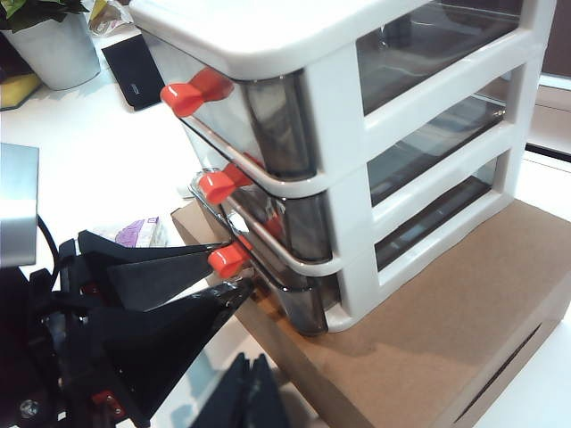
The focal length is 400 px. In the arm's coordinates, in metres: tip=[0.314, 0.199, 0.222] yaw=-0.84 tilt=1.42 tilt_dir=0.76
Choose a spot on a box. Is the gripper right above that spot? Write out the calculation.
Box: pixel (434, 354)
Going straight down, the gripper lands: below the image
Offset right in the image ≈ 0.063 m
Offset up in the image ≈ 0.060 m
Image right, in the arm's axes = (cos(yaw), sin(yaw)) = (cos(-0.84), sin(-0.84)) = (0.667, -0.745)
Image up, in the arm's axes = (-sin(yaw), cos(yaw)) = (0.745, 0.667)
Move = offset right × image right + offset up × image up = 0.063 × (0.667, -0.745) + 0.060 × (0.745, 0.667) = (0.087, -0.007) m
Goal = tip + move = (0.314, 0.199) + (0.087, -0.007) = (0.401, 0.192) m
Distance to move = √(0.087² + (-0.007)²) = 0.087 m
Lined up (within 0.02 m)? 0.087 ≥ 0.02, so no
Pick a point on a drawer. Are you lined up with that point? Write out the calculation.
Drawer: pixel (417, 45)
Going straight down, the gripper lands: below the image
Offset right in the image ≈ 0.060 m
Offset up in the image ≈ 0.112 m
Image right, in the arm's axes = (cos(yaw), sin(yaw)) = (cos(-0.84), sin(-0.84)) = (0.667, -0.745)
Image up, in the arm's axes = (-sin(yaw), cos(yaw)) = (0.745, 0.667)
Move = offset right × image right + offset up × image up = 0.060 × (0.667, -0.745) + 0.112 × (0.745, 0.667) = (0.123, 0.030) m
Goal = tip + move = (0.314, 0.199) + (0.123, 0.030) = (0.437, 0.229) m
Distance to move = √(0.123² + 0.030²) = 0.127 m
Lined up (within 0.02 m)? 0.127 ≥ 0.02, so no
